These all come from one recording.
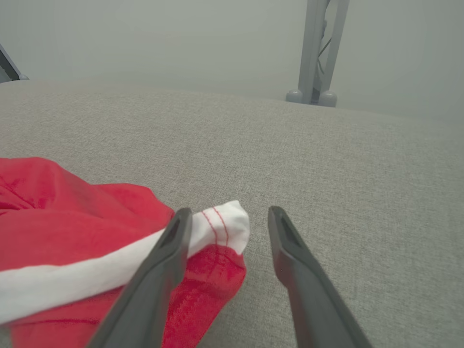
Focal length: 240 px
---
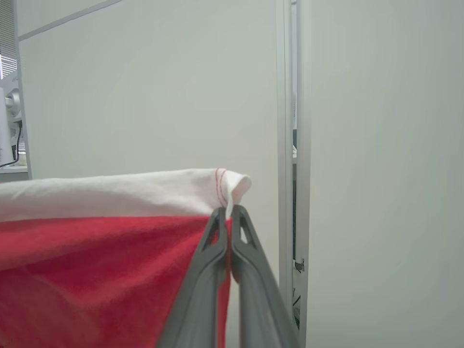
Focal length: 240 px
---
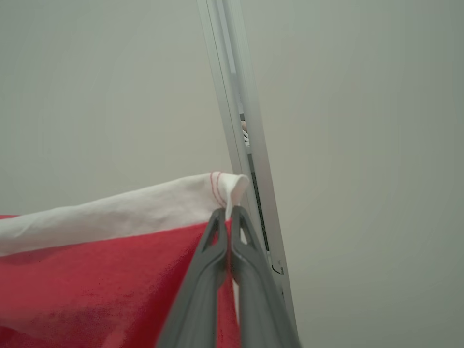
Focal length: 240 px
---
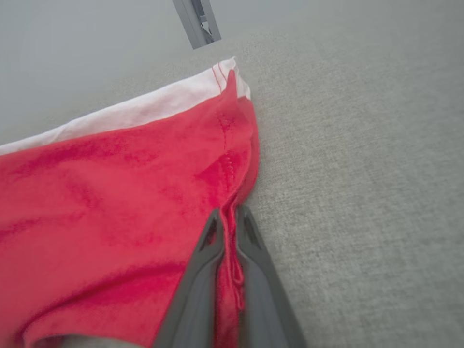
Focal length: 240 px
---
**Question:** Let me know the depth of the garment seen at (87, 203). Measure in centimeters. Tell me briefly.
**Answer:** 12.7 cm from the camera.

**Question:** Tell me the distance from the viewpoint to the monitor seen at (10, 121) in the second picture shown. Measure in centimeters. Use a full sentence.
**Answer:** The monitor seen at (10, 121) in the second picture shown sits about 104.3 cm away.

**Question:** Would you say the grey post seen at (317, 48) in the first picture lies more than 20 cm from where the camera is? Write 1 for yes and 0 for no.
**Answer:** 1

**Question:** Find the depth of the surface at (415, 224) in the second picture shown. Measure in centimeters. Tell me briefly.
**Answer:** Its depth is about 48.7 cm.

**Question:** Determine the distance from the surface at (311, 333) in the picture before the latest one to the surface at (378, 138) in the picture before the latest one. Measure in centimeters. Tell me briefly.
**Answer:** My estimate is 45.3 cm.

